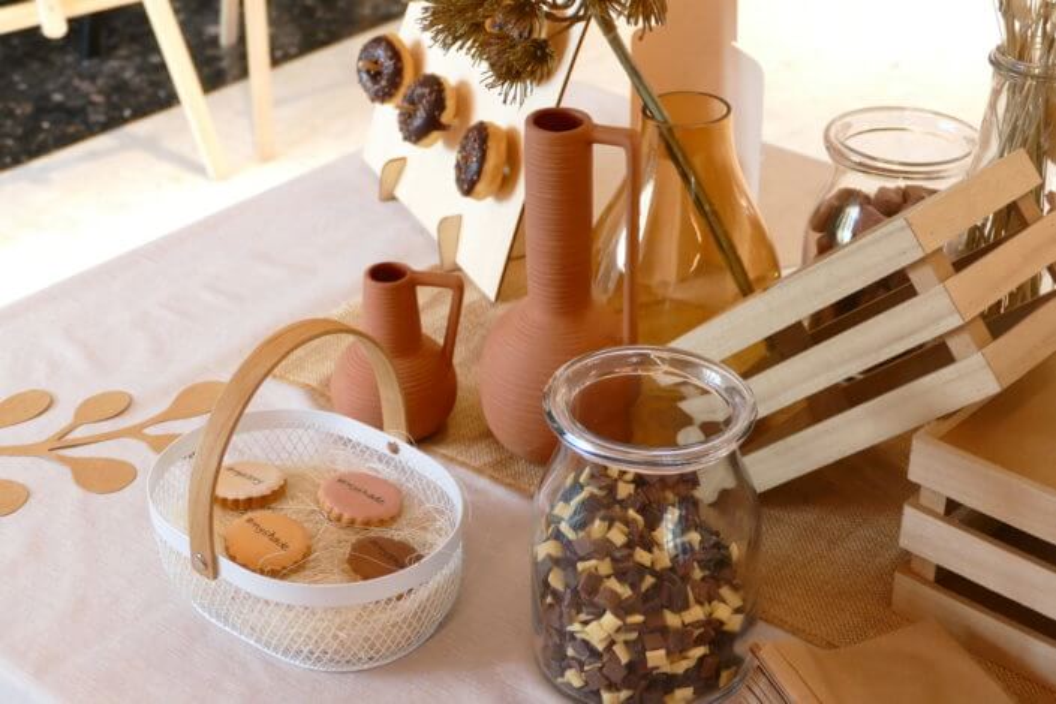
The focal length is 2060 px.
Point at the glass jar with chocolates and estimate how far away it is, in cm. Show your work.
Location: (882, 178)
Edge pixels: (812, 322), (932, 111)
Apparent span = √((932 − 812)² + (322 − 111)²) = 243 px
Physical span ≈ 19.7 cm
Depth = focal length × physical span ÷ apparent span = 2060 × 19.7 ÷ 243 = 167.0 cm
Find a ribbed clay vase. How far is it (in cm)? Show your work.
Location: (553, 279)
Edge pixels: (520, 456), (586, 114)
Apparent span = √((586 − 520)² + (456 − 114)²) = 348 px
Physical span ≈ 26.8 cm
Depth = focal length × physical span ÷ apparent span = 2060 × 26.8 ÷ 348 = 158.6 cm
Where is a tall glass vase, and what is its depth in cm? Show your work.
Location: (680, 225)
Edge pixels: (665, 342), (704, 93)
Apparent span = √((704 − 665)² + (342 − 93)²) = 252 px
Physical span ≈ 20.3 cm
Depth = focal length × physical span ÷ apparent span = 2060 × 20.3 ÷ 252 = 165.9 cm
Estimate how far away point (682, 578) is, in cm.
137.3
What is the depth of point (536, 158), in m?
1.525
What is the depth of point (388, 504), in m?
1.536
